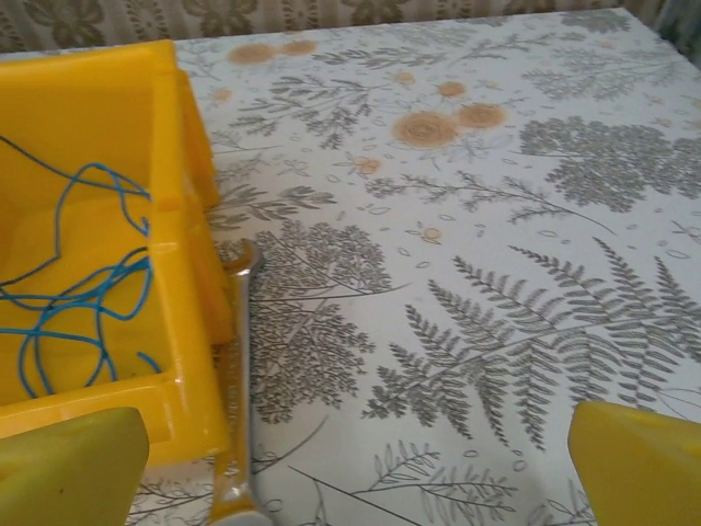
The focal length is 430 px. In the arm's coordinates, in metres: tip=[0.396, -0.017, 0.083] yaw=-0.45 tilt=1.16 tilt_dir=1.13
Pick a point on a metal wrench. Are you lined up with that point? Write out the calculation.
Metal wrench: at (236, 362)
Spot straight below the gripper: (367, 500)
Error right in the picture ~ -0.051 m
Error up in the picture ~ 0.050 m
Picture right, in the arm's axes = (cos(yaw), sin(yaw)) = (cos(-0.45), sin(-0.45)) = (0.900, -0.435)
Picture up, in the arm's axes = (-sin(yaw), cos(yaw)) = (0.435, 0.900)
Move = error right * picture right + error up * picture up = -0.051 * (0.900, -0.435) + 0.050 * (0.435, 0.900) = (-0.024, 0.067) m
Target = tip + move = (0.396, -0.017) + (-0.024, 0.067) = (0.372, 0.050) m
Distance to move = sqrt((-0.024)**2 + 0.067**2) = 0.071 m
Lined up (within 0.02 m)? 0.071 >= 0.02, so no
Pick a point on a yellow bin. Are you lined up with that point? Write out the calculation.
Yellow bin: at (175, 197)
Spot straight below the gripper: (367, 500)
Error right in the picture ~ -0.057 m
Error up in the picture ~ 0.072 m
Picture right, in the arm's axes = (cos(yaw), sin(yaw)) = (cos(-0.45), sin(-0.45)) = (0.900, -0.435)
Picture up, in the arm's axes = (-sin(yaw), cos(yaw)) = (0.435, 0.900)
Move = error right * picture right + error up * picture up = -0.057 * (0.900, -0.435) + 0.072 * (0.435, 0.900) = (-0.020, 0.090) m
Target = tip + move = (0.396, -0.017) + (-0.020, 0.090) = (0.376, 0.073) m
Distance to move = sqrt((-0.020)**2 + 0.090**2) = 0.092 m
Lined up (within 0.02 m)? 0.092 >= 0.02, so no
